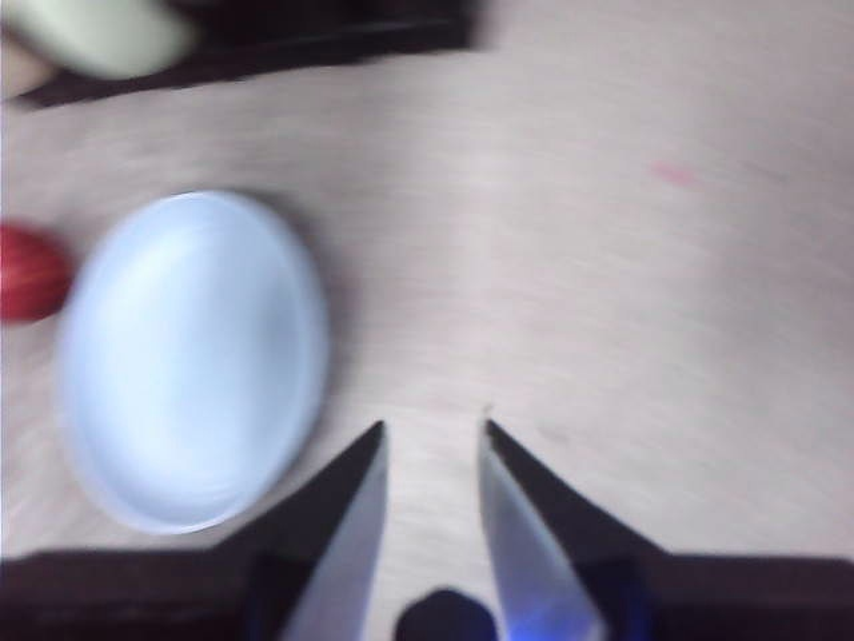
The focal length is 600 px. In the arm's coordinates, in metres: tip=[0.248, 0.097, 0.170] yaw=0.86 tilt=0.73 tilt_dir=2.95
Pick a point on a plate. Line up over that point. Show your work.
Plate: at (194, 354)
Going straight down, the gripper lands at: (575, 455)
Error right in the image: about -0.236 m
Error up in the image: about 0.062 m
Image right, in the arm's axes = (cos(yaw), sin(yaw)) = (cos(0.86), sin(0.86)) = (0.652, 0.758)
Image up, in the arm's axes = (-sin(yaw), cos(yaw)) = (-0.758, 0.652)
Move = error right * image right + error up * image up = -0.236 * (0.652, 0.758) + 0.062 * (-0.758, 0.652) = (-0.201, -0.138) m
New position = tip + move = (0.248, 0.097) + (-0.201, -0.138) = (0.047, -0.041) m
Distance to move = sqrt((-0.201)^2 + (-0.138)^2) = 0.244 m
Lined up already (within 0.02 m)? 0.244 >= 0.02, so no
